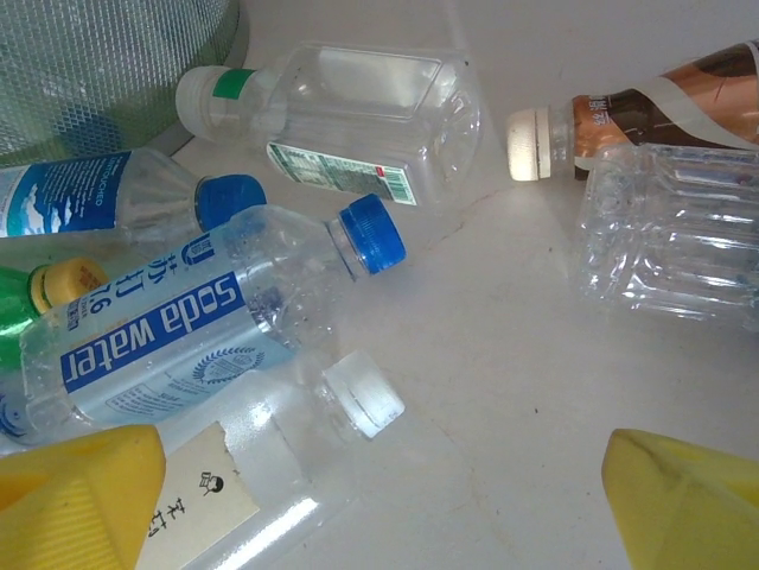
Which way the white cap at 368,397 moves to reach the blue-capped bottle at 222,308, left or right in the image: left.
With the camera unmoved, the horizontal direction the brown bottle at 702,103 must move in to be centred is left.
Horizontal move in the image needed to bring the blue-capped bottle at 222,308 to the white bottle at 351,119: right.
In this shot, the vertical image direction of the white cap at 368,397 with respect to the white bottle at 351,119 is down.
